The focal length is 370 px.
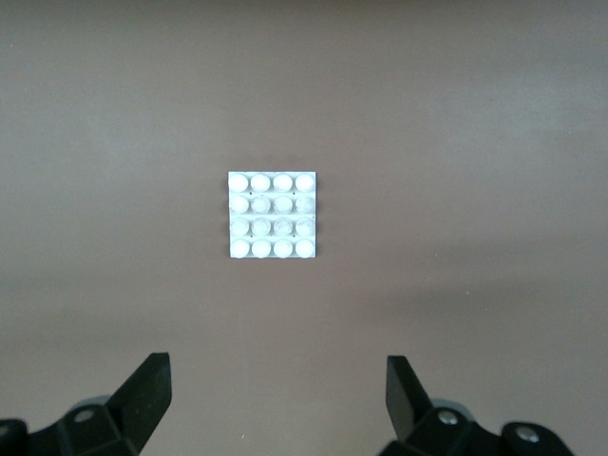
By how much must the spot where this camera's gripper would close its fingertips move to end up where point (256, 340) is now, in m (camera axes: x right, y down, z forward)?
(-0.067, 0.115, 0.414)

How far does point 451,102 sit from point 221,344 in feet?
1.66

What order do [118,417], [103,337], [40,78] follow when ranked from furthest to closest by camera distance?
[103,337], [40,78], [118,417]

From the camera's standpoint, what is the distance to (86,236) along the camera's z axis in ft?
1.80

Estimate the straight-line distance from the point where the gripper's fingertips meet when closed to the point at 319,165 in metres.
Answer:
0.41

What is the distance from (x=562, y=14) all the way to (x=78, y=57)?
0.69 metres

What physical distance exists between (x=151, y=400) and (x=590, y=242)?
65.8cm

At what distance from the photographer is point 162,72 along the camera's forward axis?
0.52m

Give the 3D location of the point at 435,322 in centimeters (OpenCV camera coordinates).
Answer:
(20.3, 14.7, 57.7)

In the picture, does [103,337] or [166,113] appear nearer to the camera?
[166,113]

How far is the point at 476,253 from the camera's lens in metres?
0.56

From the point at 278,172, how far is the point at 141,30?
275mm

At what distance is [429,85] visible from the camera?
1.730 ft

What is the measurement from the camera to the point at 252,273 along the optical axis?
56.3 centimetres

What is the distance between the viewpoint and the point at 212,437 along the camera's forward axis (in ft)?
1.97

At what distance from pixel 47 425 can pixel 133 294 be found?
0.27 m

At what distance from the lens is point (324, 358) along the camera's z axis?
58.3 centimetres

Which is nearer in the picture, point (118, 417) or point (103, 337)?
point (118, 417)

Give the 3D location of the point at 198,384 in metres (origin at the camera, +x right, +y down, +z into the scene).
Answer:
(-0.174, 0.248, 0.586)

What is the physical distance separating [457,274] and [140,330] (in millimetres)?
502

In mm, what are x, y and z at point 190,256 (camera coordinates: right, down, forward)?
(-176, 42, 557)

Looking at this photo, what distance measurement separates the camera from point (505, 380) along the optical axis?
592 mm

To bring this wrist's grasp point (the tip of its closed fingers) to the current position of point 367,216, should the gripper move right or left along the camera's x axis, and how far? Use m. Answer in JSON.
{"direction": "right", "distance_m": 0.102}

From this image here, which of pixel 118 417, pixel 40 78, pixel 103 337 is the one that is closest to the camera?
pixel 118 417

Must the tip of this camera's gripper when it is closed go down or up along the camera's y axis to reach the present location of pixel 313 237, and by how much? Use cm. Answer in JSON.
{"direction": "up", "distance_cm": 4.7}

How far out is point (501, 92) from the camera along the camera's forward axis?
530 millimetres
